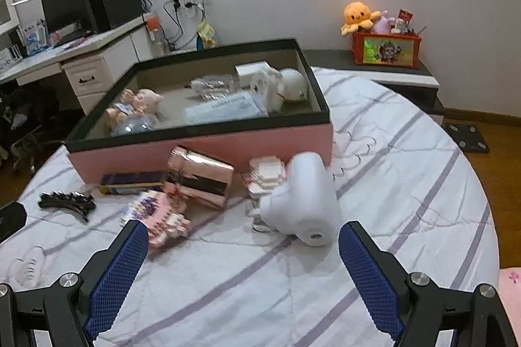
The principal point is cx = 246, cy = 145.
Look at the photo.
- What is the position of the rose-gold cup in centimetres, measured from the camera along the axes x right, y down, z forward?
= (-3.8, 1.9, 21.6)
